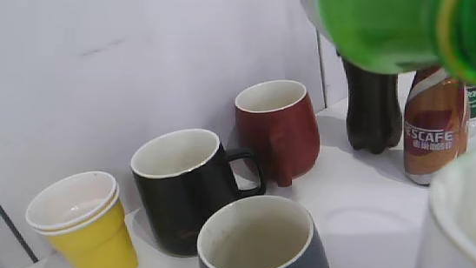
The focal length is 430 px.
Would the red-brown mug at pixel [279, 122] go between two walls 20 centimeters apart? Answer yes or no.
Yes
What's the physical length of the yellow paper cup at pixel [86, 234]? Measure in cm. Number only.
10.1
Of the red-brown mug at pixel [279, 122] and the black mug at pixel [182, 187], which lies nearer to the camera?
black mug
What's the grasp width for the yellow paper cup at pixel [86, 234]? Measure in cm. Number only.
6.4
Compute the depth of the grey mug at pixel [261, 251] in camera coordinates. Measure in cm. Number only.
32.4
